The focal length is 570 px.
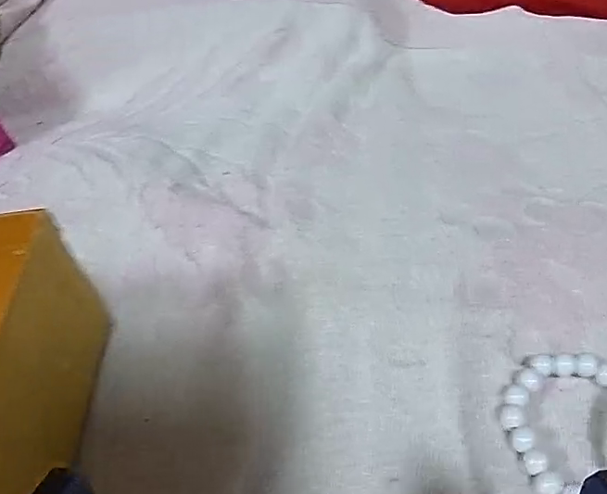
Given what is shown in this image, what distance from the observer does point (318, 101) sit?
0.392 metres

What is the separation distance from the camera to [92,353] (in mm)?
211

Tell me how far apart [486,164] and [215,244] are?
0.508ft

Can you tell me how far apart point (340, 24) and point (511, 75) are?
0.491 ft

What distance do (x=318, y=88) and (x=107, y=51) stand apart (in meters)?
0.226

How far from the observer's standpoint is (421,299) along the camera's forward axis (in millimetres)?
232

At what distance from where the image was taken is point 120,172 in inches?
13.24

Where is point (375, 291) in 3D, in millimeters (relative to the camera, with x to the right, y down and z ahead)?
(31, 19, 240)

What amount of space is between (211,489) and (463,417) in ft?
0.303

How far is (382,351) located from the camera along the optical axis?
0.217 metres

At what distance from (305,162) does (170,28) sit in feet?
0.826

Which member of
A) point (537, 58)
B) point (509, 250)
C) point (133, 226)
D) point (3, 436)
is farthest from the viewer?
point (537, 58)

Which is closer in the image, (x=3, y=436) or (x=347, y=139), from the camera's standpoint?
(x=3, y=436)

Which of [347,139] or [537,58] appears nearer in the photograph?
[347,139]

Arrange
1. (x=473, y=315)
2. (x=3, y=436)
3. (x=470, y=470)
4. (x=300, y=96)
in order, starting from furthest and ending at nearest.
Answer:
1. (x=300, y=96)
2. (x=473, y=315)
3. (x=470, y=470)
4. (x=3, y=436)

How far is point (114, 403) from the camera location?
21.1 cm

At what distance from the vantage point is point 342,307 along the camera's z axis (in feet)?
0.777

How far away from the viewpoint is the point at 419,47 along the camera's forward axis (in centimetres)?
47.9

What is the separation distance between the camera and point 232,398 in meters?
0.210

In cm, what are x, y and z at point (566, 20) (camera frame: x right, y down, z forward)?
(27.4, -24.8, 52.6)

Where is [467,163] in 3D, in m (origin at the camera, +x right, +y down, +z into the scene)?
(0.091, -0.048, 0.309)

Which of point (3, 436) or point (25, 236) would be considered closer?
point (3, 436)

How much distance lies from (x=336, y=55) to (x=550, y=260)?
276 mm
